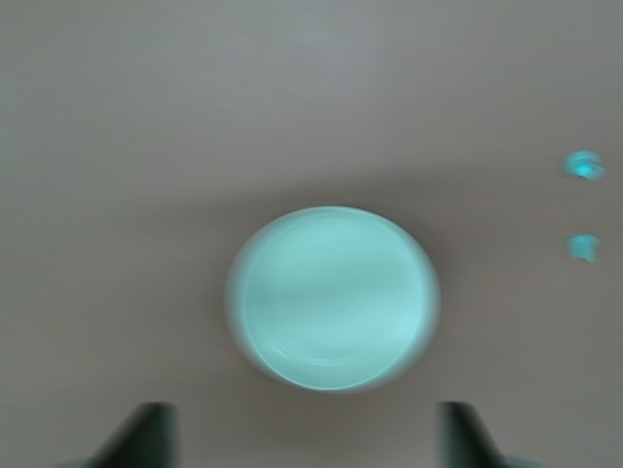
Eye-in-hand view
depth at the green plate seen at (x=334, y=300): 48 cm
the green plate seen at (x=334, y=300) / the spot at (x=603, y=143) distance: 31 cm
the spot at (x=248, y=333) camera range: 47 cm
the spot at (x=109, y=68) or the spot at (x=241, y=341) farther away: the spot at (x=241, y=341)
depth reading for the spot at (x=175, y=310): 49 cm
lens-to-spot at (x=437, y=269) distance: 48 cm
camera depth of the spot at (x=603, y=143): 44 cm
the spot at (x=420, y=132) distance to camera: 44 cm
